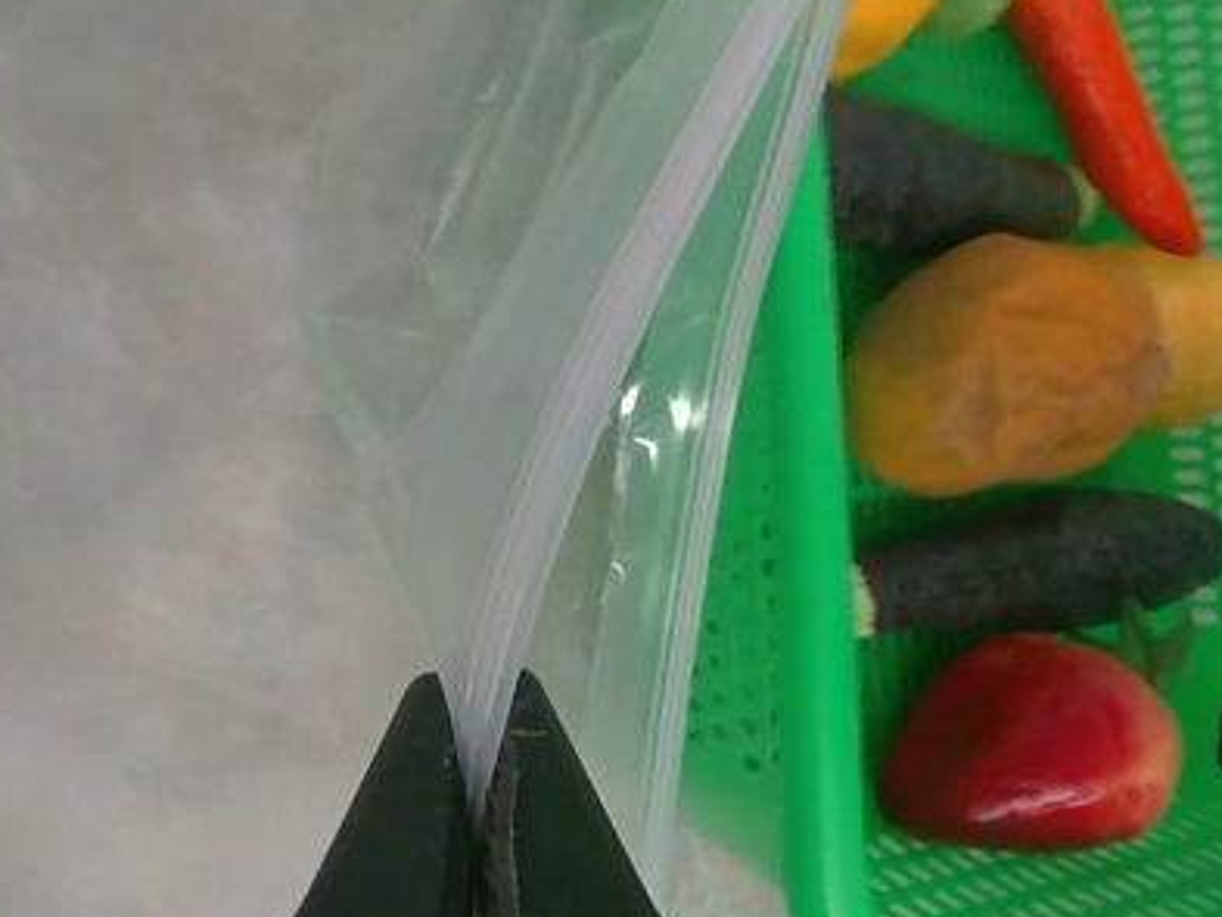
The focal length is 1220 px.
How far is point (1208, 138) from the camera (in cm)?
39.0
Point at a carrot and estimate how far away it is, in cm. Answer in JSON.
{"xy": [1064, 29], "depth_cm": 36.2}
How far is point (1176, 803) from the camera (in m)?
0.335
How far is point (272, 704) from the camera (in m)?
0.259
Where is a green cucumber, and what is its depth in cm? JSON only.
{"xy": [1064, 557], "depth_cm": 32.9}
